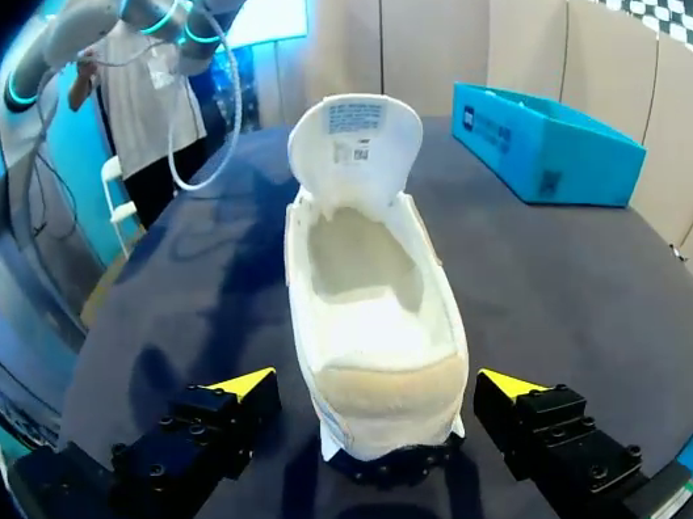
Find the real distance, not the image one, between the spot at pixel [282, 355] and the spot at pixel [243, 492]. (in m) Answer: 0.117 metres
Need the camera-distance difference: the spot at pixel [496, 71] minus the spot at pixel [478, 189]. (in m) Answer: 0.879 metres
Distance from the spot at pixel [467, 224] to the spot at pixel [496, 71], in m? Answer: 1.694 metres
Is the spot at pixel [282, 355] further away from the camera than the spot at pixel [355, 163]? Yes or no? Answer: yes
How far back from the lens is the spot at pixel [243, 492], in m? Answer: 0.130 metres
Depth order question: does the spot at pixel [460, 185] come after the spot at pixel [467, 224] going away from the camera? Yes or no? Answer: yes
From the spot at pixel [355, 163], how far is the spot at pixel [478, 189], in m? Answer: 0.300 metres
